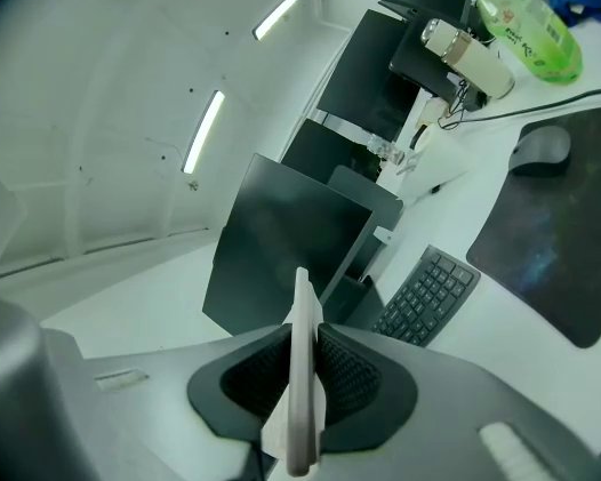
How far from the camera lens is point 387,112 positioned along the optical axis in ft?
1.818

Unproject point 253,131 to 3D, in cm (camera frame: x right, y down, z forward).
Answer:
(-85.4, -191.0, 272.9)

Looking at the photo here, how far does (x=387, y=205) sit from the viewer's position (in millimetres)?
459

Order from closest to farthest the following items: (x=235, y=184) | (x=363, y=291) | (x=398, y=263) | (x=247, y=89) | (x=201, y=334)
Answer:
(x=398, y=263) < (x=363, y=291) < (x=201, y=334) < (x=247, y=89) < (x=235, y=184)

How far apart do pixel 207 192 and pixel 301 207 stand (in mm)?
3383

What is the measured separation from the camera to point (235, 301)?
0.468m

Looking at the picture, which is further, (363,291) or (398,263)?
(363,291)

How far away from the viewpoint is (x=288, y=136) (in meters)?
2.590

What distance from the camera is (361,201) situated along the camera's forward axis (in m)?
0.469

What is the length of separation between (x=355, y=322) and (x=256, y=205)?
38.8 centimetres

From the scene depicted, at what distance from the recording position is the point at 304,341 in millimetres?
96

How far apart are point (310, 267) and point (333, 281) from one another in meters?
0.060

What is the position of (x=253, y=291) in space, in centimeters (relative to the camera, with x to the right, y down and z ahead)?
(-12.7, 13.6, 44.3)

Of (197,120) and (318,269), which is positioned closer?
(318,269)

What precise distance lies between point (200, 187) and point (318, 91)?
8.440 ft

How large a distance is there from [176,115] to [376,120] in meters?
2.581

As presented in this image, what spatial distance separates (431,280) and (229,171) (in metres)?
3.485

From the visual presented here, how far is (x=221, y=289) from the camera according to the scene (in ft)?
1.568

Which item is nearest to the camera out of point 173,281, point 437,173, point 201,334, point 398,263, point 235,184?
point 437,173

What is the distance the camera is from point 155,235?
262.2 centimetres

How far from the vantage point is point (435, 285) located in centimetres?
21.4

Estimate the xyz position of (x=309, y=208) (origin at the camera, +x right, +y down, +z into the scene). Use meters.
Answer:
(0.018, -0.068, 0.363)

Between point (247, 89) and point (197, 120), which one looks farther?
point (247, 89)
